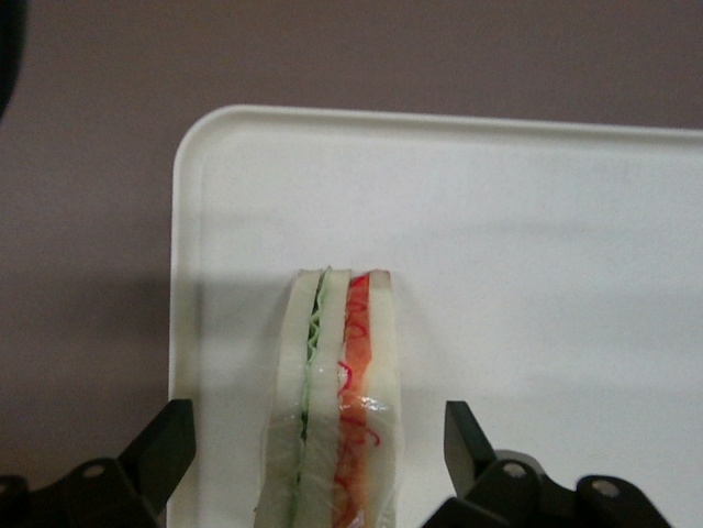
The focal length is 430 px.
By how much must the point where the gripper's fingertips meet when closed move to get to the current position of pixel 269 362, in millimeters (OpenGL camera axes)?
(-32, 4, -59)

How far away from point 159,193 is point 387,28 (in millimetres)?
146

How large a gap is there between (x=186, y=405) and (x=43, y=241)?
0.142 m

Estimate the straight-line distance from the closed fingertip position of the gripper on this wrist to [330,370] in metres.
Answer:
0.017

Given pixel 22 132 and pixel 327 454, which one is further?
pixel 22 132

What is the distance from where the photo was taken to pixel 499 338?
8.96 inches

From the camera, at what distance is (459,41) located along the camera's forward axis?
0.222 m

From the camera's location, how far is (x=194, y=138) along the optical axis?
21.1 cm

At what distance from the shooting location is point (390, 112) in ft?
0.729

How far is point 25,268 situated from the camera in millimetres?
219

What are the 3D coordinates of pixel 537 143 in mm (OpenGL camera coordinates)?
(97, 67, -225)

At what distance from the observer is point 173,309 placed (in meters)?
0.213

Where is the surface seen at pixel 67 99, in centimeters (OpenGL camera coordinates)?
(-14.7, 8.7, -21.6)

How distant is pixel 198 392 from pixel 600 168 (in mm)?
243

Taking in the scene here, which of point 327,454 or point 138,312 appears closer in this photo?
point 327,454

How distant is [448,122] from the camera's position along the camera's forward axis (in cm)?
21.8

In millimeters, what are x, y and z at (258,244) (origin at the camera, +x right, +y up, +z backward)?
(-50, 13, -221)

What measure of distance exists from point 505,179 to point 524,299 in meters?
0.065

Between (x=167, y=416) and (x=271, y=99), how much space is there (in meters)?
0.161

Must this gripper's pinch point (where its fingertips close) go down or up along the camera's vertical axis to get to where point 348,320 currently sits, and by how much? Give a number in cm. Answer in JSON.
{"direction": "up", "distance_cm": 2.9}

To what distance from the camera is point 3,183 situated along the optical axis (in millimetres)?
217

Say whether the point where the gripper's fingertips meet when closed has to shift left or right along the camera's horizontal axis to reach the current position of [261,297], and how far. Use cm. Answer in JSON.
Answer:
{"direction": "left", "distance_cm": 3.6}

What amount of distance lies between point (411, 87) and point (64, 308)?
0.704 feet

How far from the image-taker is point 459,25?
0.222m
